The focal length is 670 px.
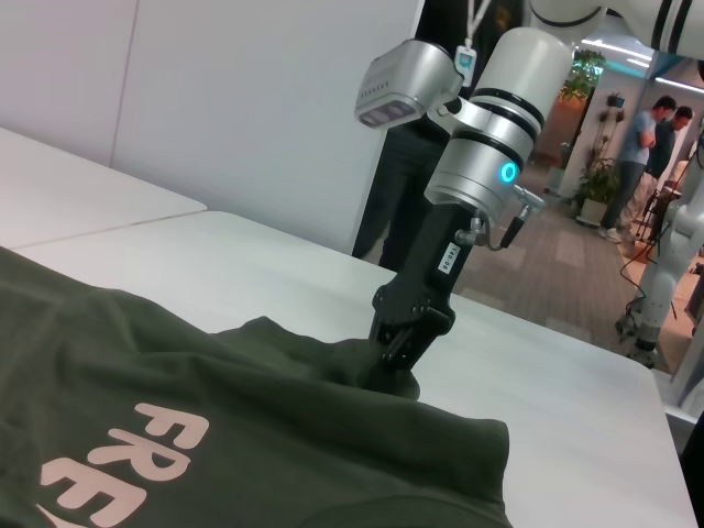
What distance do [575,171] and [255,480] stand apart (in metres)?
5.871

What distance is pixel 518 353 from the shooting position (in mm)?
702

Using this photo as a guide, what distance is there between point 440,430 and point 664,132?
5.182 m

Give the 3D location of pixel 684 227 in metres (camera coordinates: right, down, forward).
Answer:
(1.109, -0.134, 2.210)

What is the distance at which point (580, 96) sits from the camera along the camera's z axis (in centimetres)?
600.7

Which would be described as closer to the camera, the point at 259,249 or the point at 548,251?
the point at 259,249

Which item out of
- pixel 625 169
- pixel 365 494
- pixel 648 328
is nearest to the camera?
pixel 365 494

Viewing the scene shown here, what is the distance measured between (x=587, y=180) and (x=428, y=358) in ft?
17.665

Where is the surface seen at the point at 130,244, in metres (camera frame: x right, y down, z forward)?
(-0.224, -0.024, 0.702)

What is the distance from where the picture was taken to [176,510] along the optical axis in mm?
339

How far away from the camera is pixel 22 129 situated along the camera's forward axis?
41.01 inches

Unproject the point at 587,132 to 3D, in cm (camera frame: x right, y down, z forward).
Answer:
(205.5, -114.9, 571.3)

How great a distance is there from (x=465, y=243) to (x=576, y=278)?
365.2 centimetres

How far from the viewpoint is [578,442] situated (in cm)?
54.1

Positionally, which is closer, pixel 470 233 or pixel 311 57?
pixel 470 233

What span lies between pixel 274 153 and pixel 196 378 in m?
0.540

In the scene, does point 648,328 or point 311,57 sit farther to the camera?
point 648,328

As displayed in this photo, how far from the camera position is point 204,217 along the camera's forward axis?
2.892ft

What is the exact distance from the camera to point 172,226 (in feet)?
2.647

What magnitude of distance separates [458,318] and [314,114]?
13.63 inches

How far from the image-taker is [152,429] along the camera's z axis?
0.399 metres

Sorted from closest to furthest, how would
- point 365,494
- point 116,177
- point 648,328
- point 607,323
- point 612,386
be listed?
point 365,494 < point 612,386 < point 116,177 < point 648,328 < point 607,323

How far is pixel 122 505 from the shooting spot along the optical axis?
33.3cm
